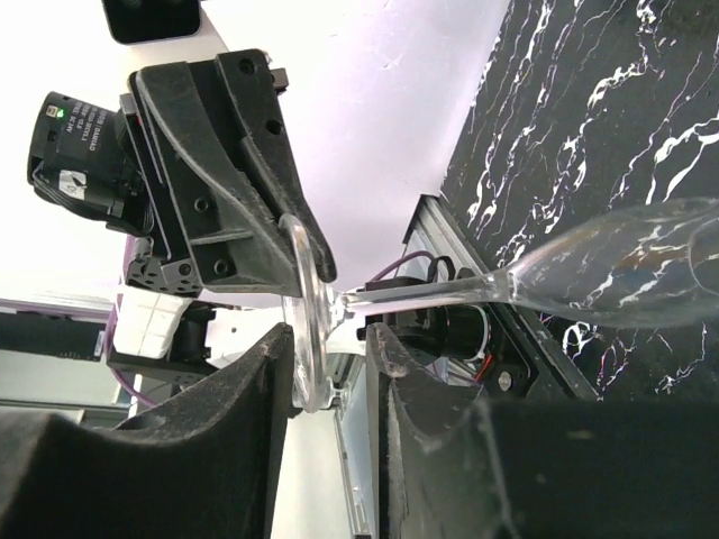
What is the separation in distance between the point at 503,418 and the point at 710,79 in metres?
0.413

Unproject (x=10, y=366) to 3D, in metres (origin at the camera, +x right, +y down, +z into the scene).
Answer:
(-2.231, 0.621, 3.045)

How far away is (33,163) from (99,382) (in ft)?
10.891

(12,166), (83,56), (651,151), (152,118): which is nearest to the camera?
(152,118)

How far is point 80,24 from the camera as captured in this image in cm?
59.2

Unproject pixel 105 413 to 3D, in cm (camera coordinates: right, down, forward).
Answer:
(-158.2, 89.7, 297.6)

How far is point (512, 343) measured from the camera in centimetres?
51.0

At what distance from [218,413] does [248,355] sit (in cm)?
3.5

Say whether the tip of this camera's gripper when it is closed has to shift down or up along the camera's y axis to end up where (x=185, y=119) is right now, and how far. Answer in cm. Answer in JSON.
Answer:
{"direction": "up", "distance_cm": 8.2}

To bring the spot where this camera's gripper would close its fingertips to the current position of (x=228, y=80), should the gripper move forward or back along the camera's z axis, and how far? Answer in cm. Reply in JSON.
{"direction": "forward", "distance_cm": 6.4}

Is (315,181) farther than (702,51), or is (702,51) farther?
(315,181)

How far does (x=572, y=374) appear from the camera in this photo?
430 millimetres

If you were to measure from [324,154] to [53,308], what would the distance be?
492mm

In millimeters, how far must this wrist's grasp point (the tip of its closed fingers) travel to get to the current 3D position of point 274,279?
49

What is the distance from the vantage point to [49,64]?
0.611 meters

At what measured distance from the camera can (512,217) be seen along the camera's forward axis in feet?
1.809

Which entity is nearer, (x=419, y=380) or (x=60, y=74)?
(x=419, y=380)

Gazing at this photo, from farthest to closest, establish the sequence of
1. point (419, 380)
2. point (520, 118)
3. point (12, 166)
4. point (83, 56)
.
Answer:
point (12, 166) > point (83, 56) > point (520, 118) > point (419, 380)

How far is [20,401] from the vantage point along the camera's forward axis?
2901mm

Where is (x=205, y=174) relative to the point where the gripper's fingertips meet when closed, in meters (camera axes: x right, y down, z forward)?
(-0.052, -0.057, 0.045)

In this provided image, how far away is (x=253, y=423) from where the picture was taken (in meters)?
0.099

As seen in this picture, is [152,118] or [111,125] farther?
[111,125]

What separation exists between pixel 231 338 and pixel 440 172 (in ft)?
1.388

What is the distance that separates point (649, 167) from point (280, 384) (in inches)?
14.51

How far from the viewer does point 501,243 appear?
0.567 m

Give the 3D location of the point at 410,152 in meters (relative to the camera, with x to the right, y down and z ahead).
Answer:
(0.078, -0.179, 0.748)

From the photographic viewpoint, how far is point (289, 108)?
0.686 metres
